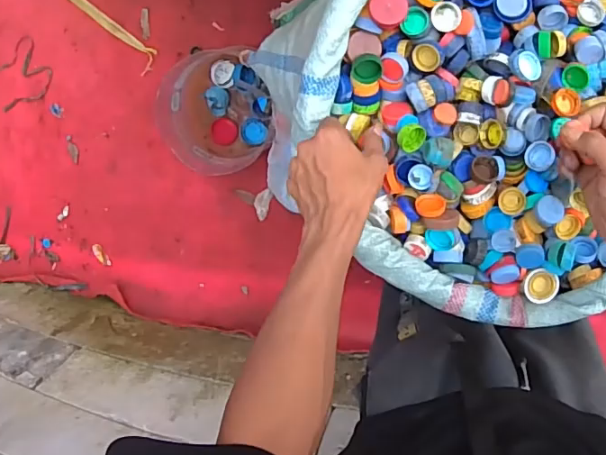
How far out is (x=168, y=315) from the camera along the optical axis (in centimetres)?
140.4

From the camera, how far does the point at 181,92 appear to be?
1160 millimetres

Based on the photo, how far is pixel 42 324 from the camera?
131.4cm

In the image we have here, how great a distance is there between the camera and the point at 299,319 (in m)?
0.43

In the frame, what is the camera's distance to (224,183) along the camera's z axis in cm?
135.1

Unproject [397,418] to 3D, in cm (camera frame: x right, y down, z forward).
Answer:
(9.7, 21.2, 57.9)

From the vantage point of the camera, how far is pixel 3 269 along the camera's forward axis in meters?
1.57

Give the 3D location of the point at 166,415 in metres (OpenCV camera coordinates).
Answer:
(-0.283, 0.372, 1.039)

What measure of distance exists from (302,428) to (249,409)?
4.3 centimetres

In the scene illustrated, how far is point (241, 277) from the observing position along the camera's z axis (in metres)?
1.40

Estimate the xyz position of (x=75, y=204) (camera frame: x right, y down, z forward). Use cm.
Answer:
(-64.2, -5.3, 145.6)

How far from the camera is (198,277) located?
1429mm

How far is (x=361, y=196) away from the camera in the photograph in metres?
0.47
